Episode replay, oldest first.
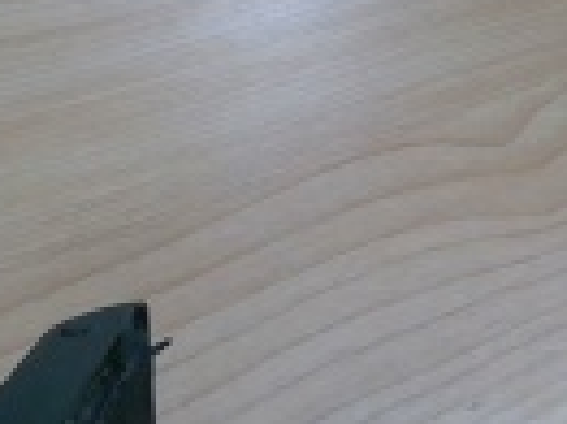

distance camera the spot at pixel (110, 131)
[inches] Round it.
10
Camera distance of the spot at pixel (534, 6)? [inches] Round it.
11
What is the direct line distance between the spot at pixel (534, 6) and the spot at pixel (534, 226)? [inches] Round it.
3
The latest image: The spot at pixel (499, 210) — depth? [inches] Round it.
9
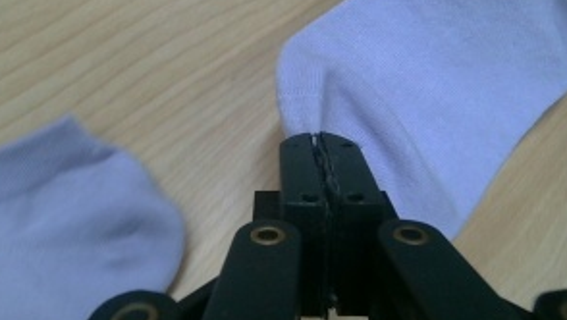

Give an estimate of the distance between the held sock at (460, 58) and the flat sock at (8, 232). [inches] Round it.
7
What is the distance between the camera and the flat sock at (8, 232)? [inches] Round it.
5
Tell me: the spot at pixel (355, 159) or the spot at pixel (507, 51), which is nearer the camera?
spot at pixel (355, 159)
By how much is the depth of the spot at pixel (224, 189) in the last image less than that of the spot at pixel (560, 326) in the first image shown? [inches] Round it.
2
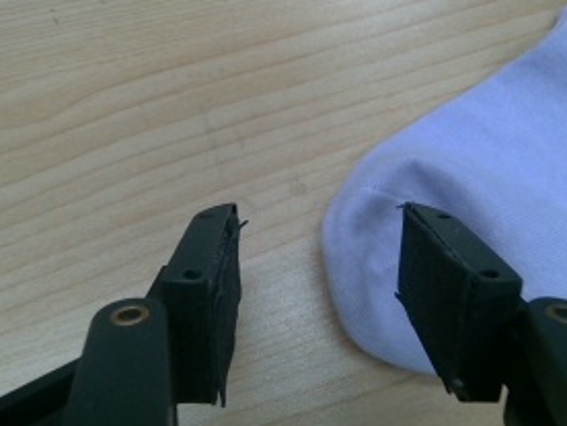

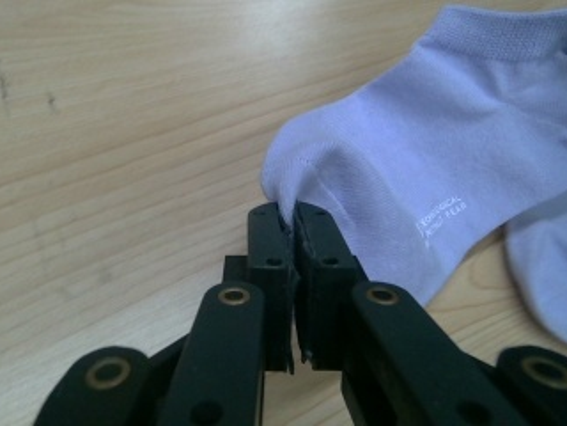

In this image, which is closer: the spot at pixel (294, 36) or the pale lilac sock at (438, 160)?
pale lilac sock at (438, 160)
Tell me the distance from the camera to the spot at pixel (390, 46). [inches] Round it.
10
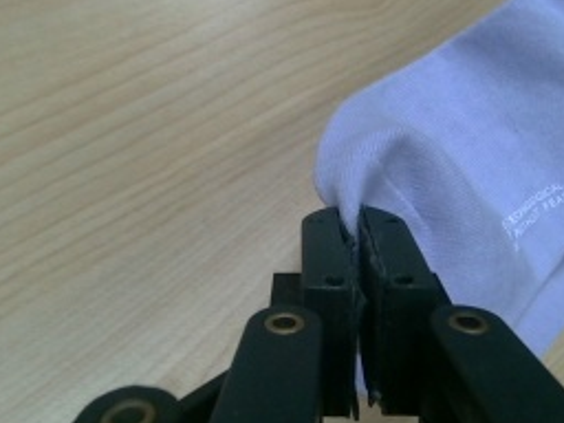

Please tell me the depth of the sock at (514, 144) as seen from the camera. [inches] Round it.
6
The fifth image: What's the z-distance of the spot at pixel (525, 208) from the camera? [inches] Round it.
6
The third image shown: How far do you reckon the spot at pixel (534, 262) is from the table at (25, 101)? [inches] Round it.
7
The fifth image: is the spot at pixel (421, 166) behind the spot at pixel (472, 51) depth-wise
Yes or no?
no
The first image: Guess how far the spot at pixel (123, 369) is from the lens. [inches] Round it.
4
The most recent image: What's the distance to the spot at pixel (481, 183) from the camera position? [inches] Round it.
6
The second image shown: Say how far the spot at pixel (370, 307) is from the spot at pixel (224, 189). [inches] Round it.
3
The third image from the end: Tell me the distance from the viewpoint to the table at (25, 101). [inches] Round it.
6
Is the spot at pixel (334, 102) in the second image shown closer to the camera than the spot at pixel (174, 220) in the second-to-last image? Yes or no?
yes
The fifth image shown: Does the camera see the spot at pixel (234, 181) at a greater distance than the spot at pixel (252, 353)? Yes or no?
yes
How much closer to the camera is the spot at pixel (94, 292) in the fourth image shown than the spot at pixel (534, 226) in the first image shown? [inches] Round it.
3
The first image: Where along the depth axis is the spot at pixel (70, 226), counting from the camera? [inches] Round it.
9
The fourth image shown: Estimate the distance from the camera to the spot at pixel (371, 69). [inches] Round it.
9
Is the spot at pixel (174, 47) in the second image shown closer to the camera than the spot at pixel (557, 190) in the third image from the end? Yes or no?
no
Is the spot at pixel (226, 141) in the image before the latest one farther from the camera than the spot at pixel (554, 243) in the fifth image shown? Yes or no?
yes
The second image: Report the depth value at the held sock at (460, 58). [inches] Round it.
7
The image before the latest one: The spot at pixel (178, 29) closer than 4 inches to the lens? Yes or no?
no
